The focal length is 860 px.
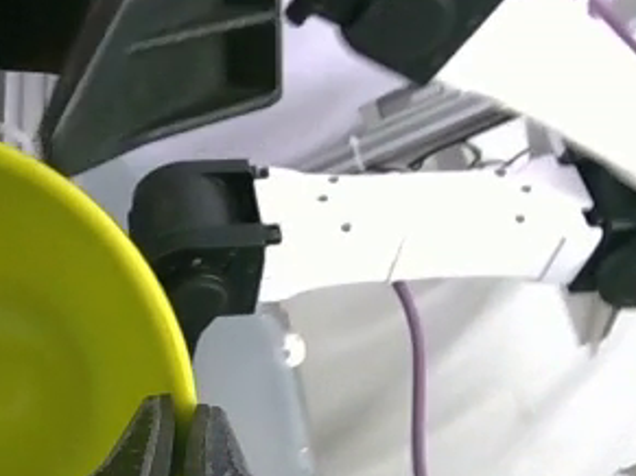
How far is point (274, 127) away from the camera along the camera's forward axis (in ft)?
2.710

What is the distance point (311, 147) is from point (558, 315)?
65.2 cm

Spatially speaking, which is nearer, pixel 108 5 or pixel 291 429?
pixel 108 5

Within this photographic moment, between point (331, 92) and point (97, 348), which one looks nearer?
point (97, 348)

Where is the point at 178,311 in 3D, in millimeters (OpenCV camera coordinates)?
(-74, 39, 450)

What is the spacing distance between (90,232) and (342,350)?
43.48 inches

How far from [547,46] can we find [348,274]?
15.8cm

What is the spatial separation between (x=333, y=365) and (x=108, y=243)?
1120 millimetres

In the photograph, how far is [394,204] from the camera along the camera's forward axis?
1.589ft

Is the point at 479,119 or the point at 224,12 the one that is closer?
the point at 224,12

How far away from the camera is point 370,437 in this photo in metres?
1.343

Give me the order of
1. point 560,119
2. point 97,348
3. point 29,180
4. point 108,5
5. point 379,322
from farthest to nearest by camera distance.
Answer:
1. point 379,322
2. point 560,119
3. point 108,5
4. point 97,348
5. point 29,180

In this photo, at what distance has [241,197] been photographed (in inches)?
18.66

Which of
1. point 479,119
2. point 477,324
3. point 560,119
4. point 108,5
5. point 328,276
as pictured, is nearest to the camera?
point 108,5

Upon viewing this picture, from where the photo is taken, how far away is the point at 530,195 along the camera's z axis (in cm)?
50.6

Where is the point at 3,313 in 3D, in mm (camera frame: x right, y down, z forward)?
(-66, 16, 174)

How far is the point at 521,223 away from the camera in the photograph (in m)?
0.498

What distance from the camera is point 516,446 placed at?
1.511 metres

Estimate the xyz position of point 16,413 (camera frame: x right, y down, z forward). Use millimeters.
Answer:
(-66, 38, 178)

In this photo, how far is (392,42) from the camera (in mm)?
351

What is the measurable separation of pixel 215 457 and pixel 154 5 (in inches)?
5.14

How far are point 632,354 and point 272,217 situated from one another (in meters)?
1.114

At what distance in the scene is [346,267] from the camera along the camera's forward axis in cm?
47.8
